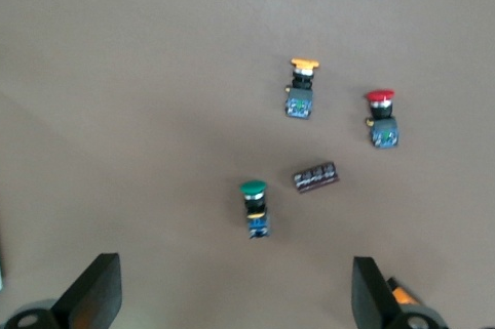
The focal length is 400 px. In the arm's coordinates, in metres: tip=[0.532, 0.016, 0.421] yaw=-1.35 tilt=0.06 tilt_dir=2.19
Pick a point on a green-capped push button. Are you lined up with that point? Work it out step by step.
Green-capped push button: at (256, 207)
Where the gripper would land: (273, 122)
Error right in the picture: about -0.025 m
Error up in the picture: about -0.119 m
Picture right, in the arm's axes = (cos(yaw), sin(yaw)) = (cos(-1.35), sin(-1.35)) = (0.219, -0.976)
Picture up, in the arm's axes = (-sin(yaw), cos(yaw)) = (0.976, 0.219)
Move = error right * picture right + error up * picture up = -0.025 * (0.219, -0.976) + (-0.119) * (0.976, 0.219) = (-0.122, -0.002) m
New position = tip + move = (0.532, 0.016) + (-0.122, -0.002) = (0.410, 0.014) m
Length of the move = sqrt((-0.122)^2 + (-0.002)^2) = 0.122 m
Lined up (within 0.02 m)? 0.122 >= 0.02, so no
